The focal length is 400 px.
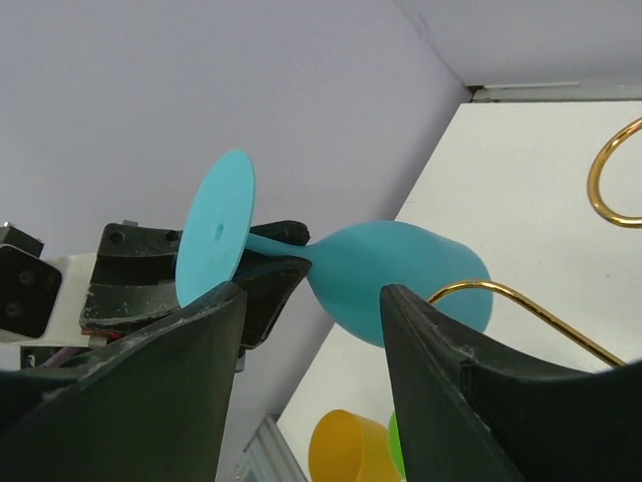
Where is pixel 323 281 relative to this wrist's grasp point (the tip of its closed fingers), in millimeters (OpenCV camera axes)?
(5, 4, 56)

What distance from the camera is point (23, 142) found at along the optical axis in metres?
0.466

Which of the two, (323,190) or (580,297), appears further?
(323,190)

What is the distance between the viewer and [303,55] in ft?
1.960

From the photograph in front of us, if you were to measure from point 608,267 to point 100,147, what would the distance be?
2.065ft

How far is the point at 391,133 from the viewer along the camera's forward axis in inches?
28.15

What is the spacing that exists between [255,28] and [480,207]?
42.4 centimetres

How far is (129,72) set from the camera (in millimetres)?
497

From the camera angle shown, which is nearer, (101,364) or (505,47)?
(101,364)

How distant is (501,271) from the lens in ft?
1.747

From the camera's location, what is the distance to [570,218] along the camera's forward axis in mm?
493

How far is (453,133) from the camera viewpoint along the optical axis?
2.364 ft

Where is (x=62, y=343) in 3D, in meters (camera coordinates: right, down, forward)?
(-0.142, 0.059, 0.216)

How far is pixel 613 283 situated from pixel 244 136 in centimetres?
50.8

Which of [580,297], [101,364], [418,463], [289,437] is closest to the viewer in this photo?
[101,364]

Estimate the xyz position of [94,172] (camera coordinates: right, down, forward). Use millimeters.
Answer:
(-293, -86, 512)

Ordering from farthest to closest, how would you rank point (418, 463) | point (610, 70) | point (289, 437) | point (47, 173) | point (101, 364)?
point (289, 437)
point (610, 70)
point (47, 173)
point (418, 463)
point (101, 364)

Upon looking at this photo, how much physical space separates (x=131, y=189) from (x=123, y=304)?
0.383 metres

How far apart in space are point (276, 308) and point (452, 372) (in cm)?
15.4

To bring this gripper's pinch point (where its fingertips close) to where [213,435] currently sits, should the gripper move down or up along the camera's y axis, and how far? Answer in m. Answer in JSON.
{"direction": "down", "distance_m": 0.034}

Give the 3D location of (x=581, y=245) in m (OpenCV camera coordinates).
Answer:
(0.316, 0.009, 0.468)

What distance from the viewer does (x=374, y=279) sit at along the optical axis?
206 millimetres

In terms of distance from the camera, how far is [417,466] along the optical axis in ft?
0.326

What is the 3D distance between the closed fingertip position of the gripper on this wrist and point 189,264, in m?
0.068

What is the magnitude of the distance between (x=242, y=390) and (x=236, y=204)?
660 mm

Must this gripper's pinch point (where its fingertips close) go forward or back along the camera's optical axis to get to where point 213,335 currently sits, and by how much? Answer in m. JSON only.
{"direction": "back", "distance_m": 0.047}

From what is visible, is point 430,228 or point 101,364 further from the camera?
point 430,228
